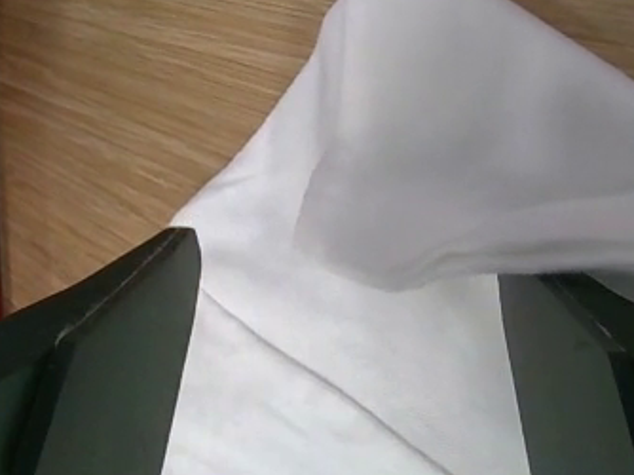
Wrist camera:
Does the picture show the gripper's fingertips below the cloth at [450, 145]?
Yes.

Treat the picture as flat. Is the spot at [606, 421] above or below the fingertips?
The spot at [606, 421] appears below the fingertips in the picture.

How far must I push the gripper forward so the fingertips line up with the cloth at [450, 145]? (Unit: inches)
Still 0.6 in.

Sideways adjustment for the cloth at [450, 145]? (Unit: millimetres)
My estimate is 22 mm to the right.

